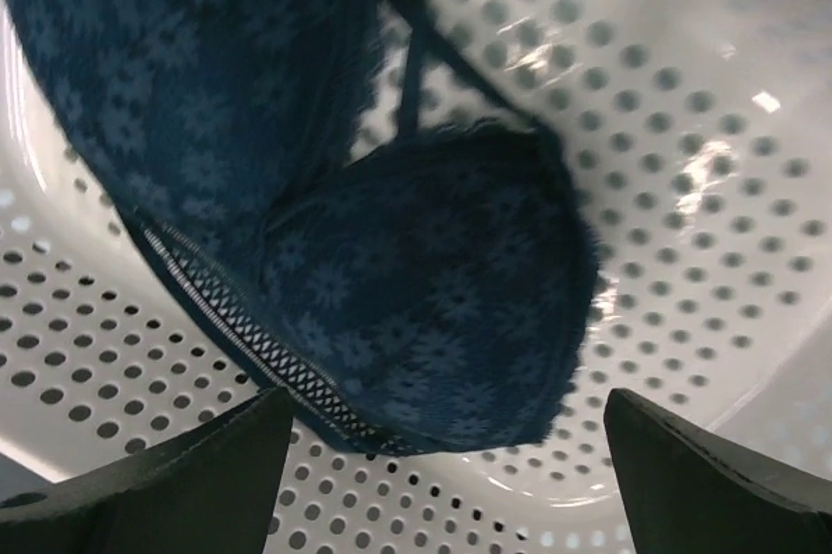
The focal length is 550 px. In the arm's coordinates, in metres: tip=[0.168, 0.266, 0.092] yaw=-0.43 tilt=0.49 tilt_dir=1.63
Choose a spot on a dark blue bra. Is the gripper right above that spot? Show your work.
Dark blue bra: at (418, 305)
Going straight down, the gripper lands at: (480, 314)
Gap right in the picture ≈ -0.021 m
Gap up in the picture ≈ 0.002 m
Picture right, in the arm's axes = (cos(yaw), sin(yaw)) = (cos(-0.43), sin(-0.43)) = (0.909, -0.417)
Picture up, in the arm's axes = (-sin(yaw), cos(yaw)) = (0.417, 0.909)
Move = gap right × picture right + gap up × picture up = -0.021 × (0.909, -0.417) + 0.002 × (0.417, 0.909) = (-0.018, 0.011) m
New position = tip + move = (0.168, 0.266) + (-0.018, 0.011) = (0.150, 0.277) m
Distance to move = √((-0.018)² + 0.011²) = 0.021 m
Lined up (within 0.02 m)? 0.021 ≥ 0.02, so no
